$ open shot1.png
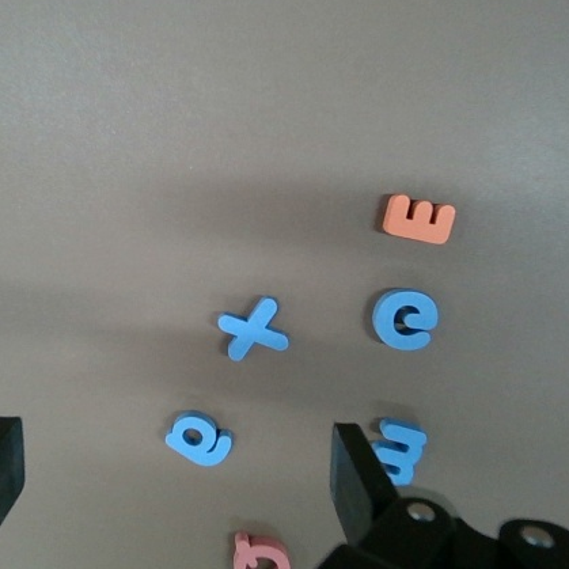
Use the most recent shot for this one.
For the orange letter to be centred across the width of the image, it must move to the left.
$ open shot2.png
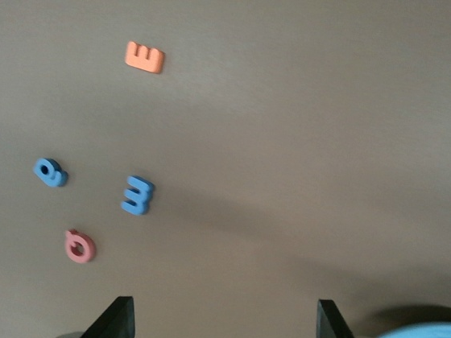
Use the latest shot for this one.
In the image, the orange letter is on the left.
